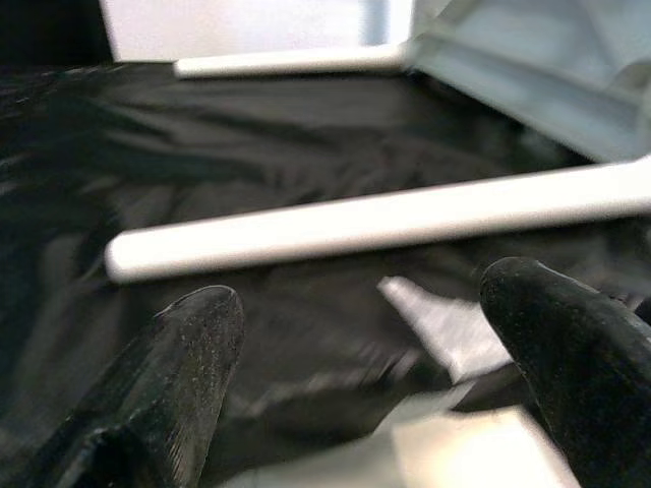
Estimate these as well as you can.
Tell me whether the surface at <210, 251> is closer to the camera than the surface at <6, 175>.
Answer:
Yes.
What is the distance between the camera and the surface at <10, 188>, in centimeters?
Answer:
It's about 29.5 centimeters away.
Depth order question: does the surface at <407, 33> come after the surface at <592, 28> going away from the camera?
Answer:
Yes.
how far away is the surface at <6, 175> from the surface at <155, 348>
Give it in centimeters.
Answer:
The distance is about 33.3 centimeters.
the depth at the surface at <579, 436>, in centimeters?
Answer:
Maybe 7.0 centimeters.
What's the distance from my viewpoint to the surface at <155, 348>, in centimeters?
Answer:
Around 6.7 centimeters.
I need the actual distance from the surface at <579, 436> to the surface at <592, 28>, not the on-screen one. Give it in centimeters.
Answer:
Around 37.9 centimeters.
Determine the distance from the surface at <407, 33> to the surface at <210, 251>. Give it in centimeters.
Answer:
Around 55.0 centimeters.
